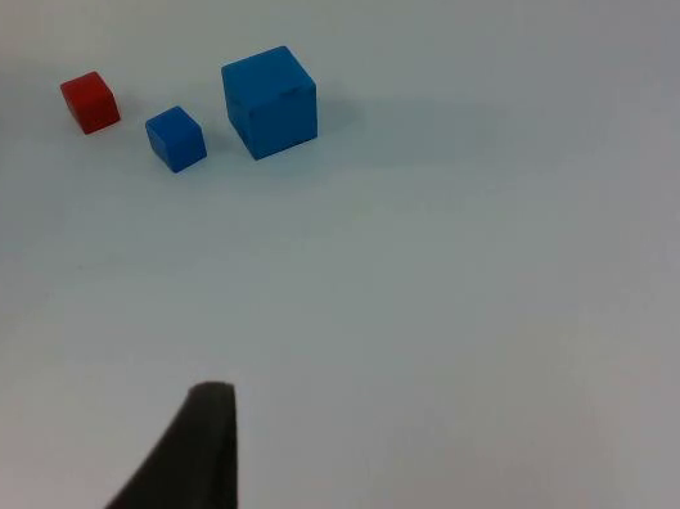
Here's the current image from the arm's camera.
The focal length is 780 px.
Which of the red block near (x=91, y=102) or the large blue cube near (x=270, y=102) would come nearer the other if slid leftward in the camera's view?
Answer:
the large blue cube
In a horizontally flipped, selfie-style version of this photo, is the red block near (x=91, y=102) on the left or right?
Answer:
right
